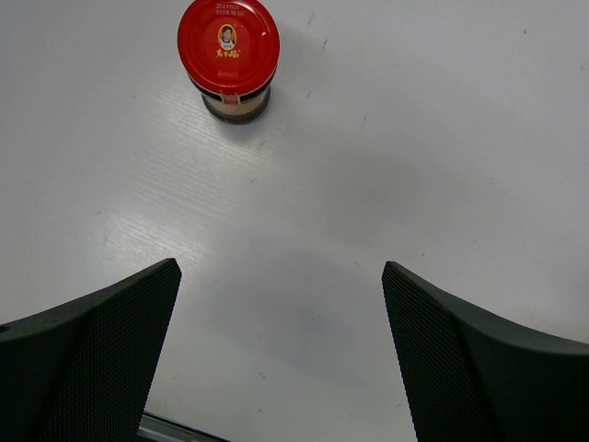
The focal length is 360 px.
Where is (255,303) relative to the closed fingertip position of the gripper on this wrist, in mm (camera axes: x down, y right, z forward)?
(68, -34, 235)

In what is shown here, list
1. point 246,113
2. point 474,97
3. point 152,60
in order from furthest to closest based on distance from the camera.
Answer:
point 474,97, point 152,60, point 246,113

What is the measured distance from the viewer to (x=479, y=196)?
0.401 m

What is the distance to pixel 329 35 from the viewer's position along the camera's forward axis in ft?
1.202

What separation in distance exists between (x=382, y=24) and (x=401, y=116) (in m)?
0.096

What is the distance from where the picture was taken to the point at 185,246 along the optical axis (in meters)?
0.370

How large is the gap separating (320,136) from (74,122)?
24.3 centimetres

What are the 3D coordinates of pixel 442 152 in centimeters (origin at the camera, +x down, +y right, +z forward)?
(-7.7, 16.3, 39.1)

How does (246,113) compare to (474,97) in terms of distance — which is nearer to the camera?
(246,113)

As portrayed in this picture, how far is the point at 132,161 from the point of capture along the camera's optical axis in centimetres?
35.6

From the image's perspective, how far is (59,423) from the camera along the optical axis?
0.077 metres

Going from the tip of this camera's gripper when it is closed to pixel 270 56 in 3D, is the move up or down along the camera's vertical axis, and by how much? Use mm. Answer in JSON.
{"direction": "up", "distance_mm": 127}

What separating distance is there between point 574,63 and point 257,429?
0.541 metres

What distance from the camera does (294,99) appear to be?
0.368 m

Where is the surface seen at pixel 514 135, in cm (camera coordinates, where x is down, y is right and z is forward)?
(-9.8, 24.8, 39.9)

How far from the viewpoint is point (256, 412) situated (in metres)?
0.397

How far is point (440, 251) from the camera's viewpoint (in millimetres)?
402

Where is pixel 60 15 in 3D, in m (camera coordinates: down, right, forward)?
(-0.197, -0.220, 0.337)

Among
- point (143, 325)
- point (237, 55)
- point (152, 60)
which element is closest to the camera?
point (143, 325)

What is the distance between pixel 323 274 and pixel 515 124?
0.893 feet

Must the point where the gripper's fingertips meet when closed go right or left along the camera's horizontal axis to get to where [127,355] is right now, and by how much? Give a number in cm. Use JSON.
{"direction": "left", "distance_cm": 4.3}

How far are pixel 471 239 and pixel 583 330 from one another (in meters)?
0.190

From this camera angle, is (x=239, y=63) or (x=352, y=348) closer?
(x=239, y=63)

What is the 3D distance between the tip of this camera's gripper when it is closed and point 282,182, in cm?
23.3

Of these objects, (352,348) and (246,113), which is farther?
(352,348)

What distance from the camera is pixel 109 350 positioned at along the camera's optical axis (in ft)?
0.315

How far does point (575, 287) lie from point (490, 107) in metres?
0.241
